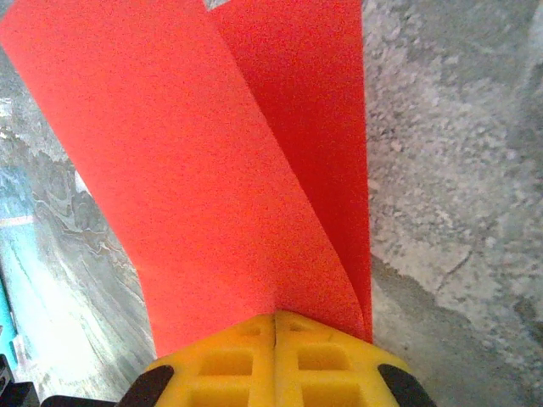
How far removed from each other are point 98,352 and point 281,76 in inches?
8.24

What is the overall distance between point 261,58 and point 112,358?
19.1cm

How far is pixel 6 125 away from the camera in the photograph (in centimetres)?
25.6

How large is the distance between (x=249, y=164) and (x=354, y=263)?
1.50 inches

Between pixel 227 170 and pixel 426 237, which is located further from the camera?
pixel 227 170

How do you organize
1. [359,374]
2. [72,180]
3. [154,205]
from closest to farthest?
[359,374]
[154,205]
[72,180]

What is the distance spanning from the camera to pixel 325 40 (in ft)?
0.23

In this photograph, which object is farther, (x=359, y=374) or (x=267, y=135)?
(x=267, y=135)

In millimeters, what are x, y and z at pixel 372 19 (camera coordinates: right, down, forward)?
(19, -36, 64)

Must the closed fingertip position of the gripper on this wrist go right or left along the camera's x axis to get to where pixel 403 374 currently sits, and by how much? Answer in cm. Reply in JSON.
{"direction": "right", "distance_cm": 2.3}

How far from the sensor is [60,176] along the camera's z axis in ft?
0.64

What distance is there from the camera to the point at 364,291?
2.97 inches

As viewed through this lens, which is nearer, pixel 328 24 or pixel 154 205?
pixel 328 24

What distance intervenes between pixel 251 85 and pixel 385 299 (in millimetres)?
61

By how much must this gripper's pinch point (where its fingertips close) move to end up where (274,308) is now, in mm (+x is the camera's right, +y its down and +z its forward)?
(-1, -5, 2)

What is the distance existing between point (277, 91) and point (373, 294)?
53 mm

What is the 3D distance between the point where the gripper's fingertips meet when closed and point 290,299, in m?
0.01

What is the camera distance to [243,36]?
8.3cm

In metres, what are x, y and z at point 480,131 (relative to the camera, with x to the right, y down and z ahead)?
(0.035, -0.012, 0.056)

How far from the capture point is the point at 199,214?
109 millimetres

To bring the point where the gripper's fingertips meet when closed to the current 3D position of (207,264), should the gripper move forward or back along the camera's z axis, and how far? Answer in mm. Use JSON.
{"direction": "forward", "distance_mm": 18}

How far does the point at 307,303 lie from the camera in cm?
8.7

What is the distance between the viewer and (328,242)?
80 mm

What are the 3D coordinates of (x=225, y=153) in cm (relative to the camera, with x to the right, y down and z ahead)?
(-1.4, -1.4, 9.6)

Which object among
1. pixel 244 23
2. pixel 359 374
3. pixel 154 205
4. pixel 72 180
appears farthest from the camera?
pixel 72 180

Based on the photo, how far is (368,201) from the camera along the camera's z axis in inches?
2.80

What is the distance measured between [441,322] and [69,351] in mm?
281
